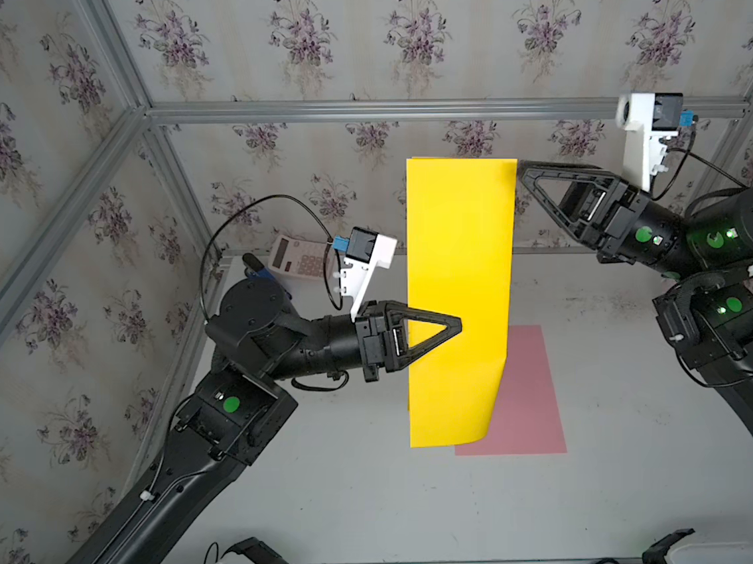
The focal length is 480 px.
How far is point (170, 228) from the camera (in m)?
1.083
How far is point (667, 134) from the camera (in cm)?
42.9
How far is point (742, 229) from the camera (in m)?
0.381
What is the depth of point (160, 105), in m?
0.949
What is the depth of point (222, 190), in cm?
112.3
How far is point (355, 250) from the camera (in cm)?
47.3
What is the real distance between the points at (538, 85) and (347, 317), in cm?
71.1
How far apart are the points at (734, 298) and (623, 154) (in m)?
0.714
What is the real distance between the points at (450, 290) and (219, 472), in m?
0.270
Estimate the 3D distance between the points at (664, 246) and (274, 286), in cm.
35.7
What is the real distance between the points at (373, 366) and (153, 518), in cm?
21.9
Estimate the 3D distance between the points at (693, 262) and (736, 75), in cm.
71.8
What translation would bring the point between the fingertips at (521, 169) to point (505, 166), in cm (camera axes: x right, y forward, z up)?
-1.3, 1.2, 0.6
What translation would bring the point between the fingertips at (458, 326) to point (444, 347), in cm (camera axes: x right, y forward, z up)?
-1.4, 0.3, -2.2
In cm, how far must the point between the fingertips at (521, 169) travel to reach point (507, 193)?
2.9
